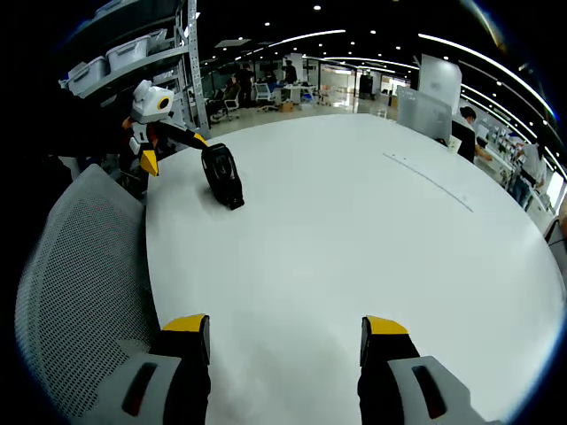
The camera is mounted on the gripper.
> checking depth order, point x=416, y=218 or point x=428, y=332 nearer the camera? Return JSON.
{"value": "point x=428, y=332"}
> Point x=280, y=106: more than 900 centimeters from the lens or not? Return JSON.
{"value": false}
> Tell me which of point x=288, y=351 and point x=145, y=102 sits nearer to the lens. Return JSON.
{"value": "point x=288, y=351"}
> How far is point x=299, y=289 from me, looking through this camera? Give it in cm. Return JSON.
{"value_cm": 18.6}
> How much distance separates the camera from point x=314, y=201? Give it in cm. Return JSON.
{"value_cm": 28.7}
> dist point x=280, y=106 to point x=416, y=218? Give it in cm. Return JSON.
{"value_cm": 446.3}
